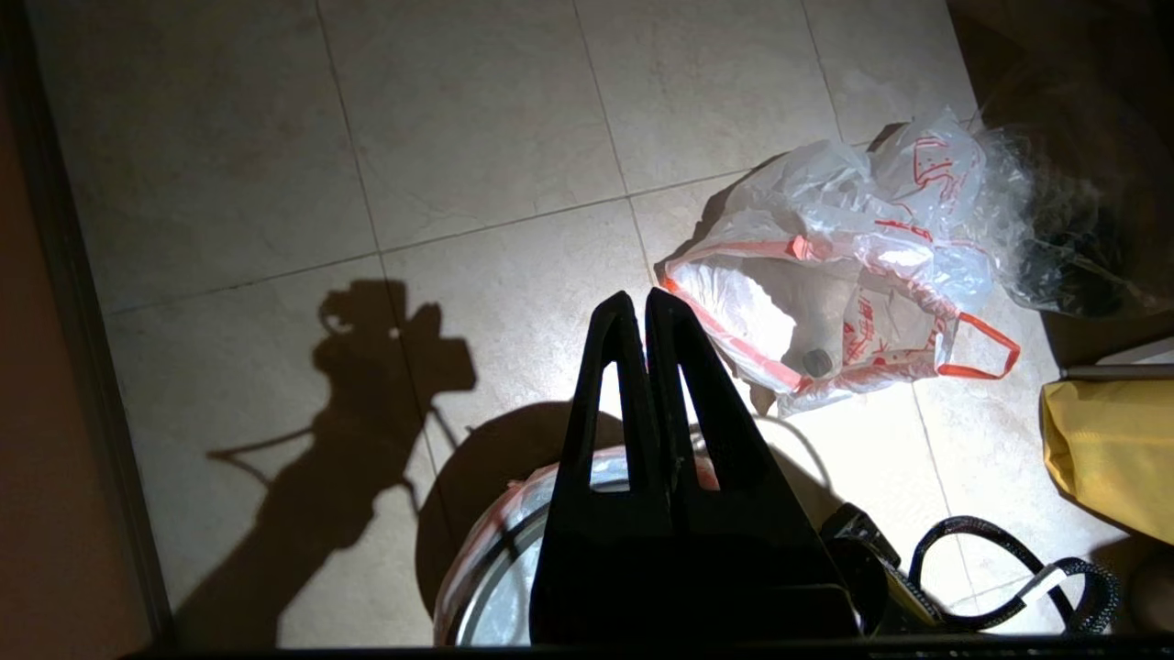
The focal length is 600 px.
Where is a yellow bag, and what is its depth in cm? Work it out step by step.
Location: (1105, 455)
Endpoints: (1106, 367), (1106, 519)
Size in the image = 519 − 367 = 152 px
Physical size ≈ 17.2 cm
Depth = focal length × physical size ÷ size in the image = 600 × 17.2 ÷ 152 = 67.9 cm
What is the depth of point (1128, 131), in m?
0.688
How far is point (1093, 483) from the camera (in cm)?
66.7
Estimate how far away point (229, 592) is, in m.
0.653
